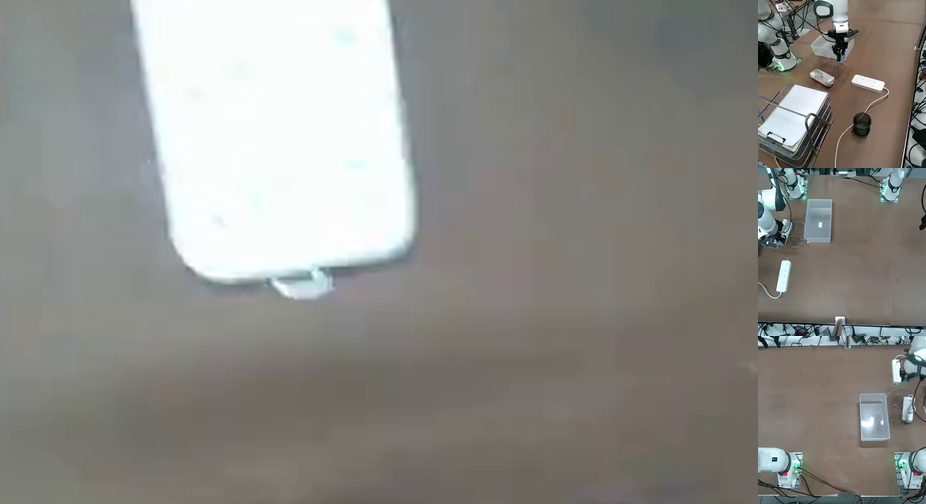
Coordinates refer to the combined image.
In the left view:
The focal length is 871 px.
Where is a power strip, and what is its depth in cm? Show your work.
Location: (256, 50)
Opposite edges: (144, 76), (392, 41)
Size in pixels = √((392 - 144)² + (76 - 41)²) = 250 px
Actual size ≈ 8.3 cm
Distance = focal length × actual size / size in pixels = 871 × 8.3 / 250 = 28.9 cm
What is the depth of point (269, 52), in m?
0.284
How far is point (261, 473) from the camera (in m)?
0.323
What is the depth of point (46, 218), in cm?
29.6
